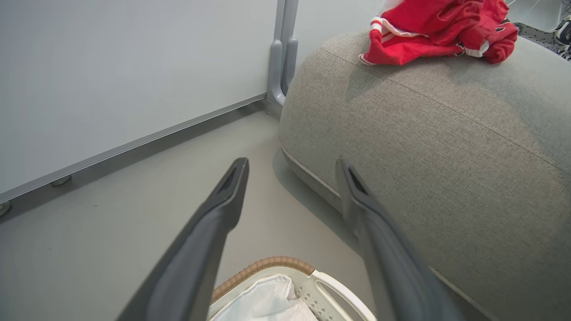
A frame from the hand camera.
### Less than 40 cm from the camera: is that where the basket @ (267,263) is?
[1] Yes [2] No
1

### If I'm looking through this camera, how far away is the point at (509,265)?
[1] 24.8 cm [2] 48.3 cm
1

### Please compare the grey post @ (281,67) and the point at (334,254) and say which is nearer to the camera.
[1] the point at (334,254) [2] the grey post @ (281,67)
1

